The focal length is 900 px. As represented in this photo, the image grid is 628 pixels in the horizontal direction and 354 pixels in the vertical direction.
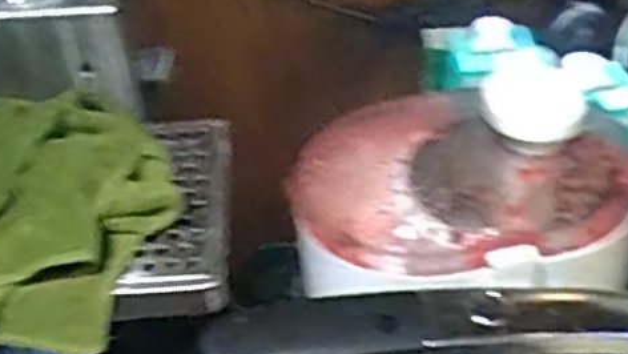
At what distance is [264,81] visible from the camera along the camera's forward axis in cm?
93.9

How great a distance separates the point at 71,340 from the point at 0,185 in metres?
0.103

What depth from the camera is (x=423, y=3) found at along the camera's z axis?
90.5 cm

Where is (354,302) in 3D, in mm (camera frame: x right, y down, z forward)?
(20, 60, 427)

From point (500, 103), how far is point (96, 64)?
0.331m

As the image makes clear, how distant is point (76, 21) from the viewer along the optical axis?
62.7cm

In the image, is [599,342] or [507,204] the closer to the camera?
[599,342]

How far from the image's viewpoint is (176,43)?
2.628 feet

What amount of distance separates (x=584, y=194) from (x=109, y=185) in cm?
29.2

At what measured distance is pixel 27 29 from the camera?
639 mm

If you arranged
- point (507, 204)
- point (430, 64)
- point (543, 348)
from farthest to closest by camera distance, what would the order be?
point (430, 64), point (507, 204), point (543, 348)

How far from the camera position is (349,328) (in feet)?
1.356

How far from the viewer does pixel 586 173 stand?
0.577 metres

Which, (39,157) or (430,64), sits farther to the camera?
(430,64)

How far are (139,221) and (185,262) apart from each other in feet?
0.125

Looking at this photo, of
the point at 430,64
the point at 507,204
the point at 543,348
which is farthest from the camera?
the point at 430,64

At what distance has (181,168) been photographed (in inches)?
23.89

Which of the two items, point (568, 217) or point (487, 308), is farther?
point (568, 217)

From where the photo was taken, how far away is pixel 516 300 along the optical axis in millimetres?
419

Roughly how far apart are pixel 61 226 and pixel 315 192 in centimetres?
17.1

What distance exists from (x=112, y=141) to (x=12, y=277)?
0.385 feet

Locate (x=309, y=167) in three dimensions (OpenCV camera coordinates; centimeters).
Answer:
(-0.2, -0.6, 61.0)

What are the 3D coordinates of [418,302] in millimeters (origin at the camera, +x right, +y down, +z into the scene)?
(50, 60, 421)
